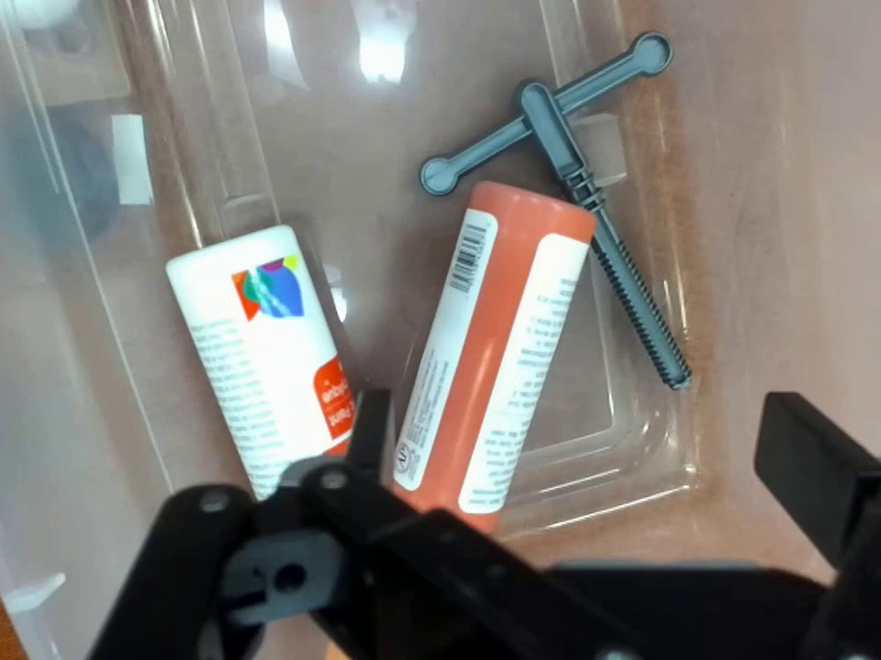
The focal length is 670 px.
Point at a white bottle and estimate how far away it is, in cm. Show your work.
Pixel: (240, 282)
Opposite edges: (210, 380), (330, 335)
Size in pixels = sqrt((330 - 210)**2 + (380 - 335)**2) = 128 px
Actual size ~ 5.0 cm
Depth = focal length * actual size / size in pixels = 670 * 5.0 / 128 = 26.2 cm
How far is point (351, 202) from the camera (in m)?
0.295
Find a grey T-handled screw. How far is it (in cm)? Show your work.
Pixel: (534, 97)
Opposite edges: (526, 82), (679, 387)
Size in pixels = sqrt((679 - 526)**2 + (387 - 82)**2) = 341 px
Actual size ~ 15.1 cm
Depth = focal length * actual size / size in pixels = 670 * 15.1 / 341 = 29.7 cm
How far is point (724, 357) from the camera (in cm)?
30.0
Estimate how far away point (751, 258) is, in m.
0.296
